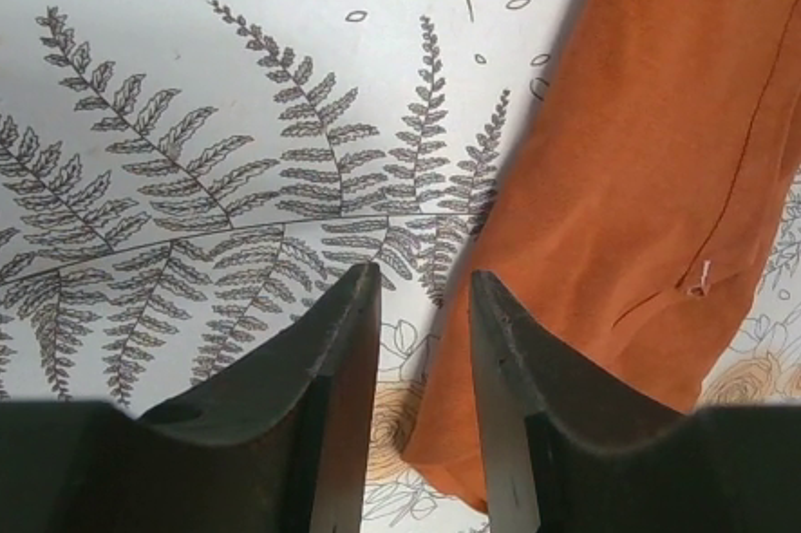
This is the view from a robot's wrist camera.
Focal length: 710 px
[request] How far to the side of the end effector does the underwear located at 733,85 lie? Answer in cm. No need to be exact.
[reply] right 8 cm
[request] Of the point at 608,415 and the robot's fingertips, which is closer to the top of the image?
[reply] the robot's fingertips
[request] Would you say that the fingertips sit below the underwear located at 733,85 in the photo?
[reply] yes
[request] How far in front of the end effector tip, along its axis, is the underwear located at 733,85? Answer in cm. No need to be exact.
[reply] 6 cm
